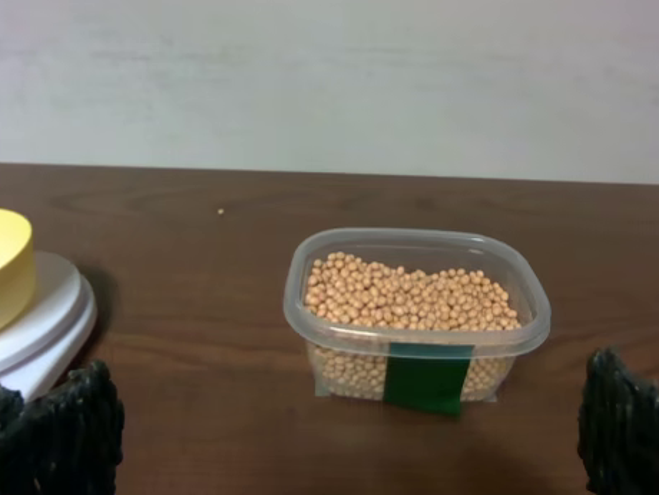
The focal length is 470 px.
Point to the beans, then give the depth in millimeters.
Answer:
(410, 293), 310 millimeters

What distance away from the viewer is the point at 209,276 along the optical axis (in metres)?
0.417

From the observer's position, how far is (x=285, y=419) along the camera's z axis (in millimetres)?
289

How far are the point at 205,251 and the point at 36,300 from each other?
0.156 m

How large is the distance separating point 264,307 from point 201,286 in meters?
0.065

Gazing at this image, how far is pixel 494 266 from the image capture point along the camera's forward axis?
32.8 cm

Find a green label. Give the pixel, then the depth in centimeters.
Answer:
(429, 379), 27.2 centimeters

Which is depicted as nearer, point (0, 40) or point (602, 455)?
point (602, 455)

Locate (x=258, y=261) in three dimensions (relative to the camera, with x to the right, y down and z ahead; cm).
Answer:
(-6.6, 1.3, 43.7)

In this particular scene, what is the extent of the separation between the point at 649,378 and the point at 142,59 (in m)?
0.593

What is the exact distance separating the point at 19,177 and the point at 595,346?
674mm

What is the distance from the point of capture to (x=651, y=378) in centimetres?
31.2

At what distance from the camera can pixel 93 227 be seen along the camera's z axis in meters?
0.494

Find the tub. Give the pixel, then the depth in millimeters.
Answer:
[516, 330], 256 millimeters

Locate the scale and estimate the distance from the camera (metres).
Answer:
[37, 333], 0.302 metres

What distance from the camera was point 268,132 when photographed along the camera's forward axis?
0.598m

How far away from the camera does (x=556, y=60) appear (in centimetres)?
54.4

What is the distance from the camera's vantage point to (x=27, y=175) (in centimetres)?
60.9

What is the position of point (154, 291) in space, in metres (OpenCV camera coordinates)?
(-0.149, 0.038, 0.399)

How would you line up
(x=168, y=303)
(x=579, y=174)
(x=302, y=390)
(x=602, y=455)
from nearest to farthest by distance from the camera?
1. (x=602, y=455)
2. (x=302, y=390)
3. (x=168, y=303)
4. (x=579, y=174)

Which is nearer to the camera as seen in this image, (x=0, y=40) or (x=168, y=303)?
(x=168, y=303)
